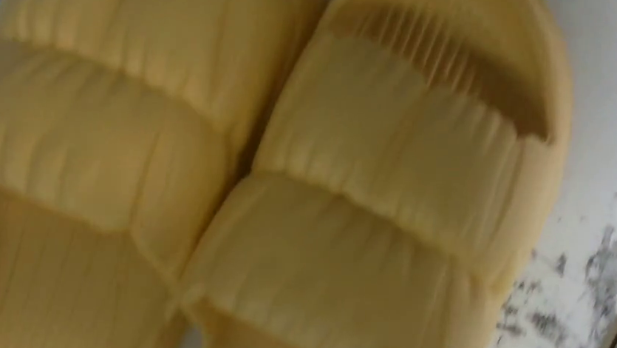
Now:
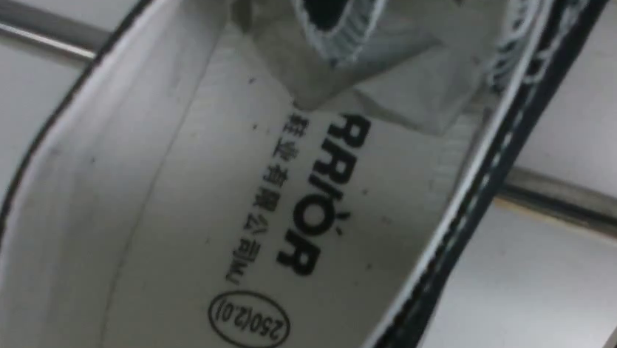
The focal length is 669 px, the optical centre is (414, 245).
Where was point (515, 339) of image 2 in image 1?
out of view
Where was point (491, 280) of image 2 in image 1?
out of view
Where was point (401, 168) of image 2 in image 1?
out of view
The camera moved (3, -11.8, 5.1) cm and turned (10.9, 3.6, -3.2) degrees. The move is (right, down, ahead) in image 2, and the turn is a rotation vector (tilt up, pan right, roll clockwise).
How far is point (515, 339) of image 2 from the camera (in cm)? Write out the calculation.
In image 1: out of view, so can't triangulate
Depth ≈ 21.9 cm
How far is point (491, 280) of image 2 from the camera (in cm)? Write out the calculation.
In image 1: out of view, so can't triangulate
Depth ≈ 22.1 cm
